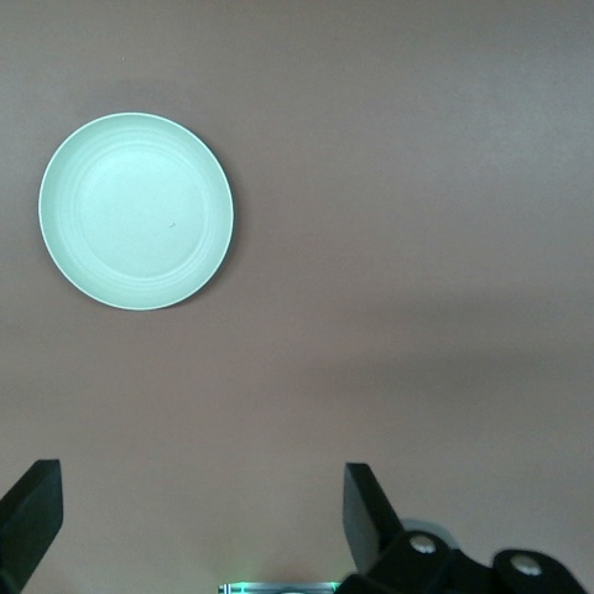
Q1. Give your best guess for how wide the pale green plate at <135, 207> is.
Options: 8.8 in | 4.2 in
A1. 8.8 in

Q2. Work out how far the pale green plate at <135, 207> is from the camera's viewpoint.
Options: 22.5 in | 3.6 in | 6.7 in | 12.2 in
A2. 22.5 in

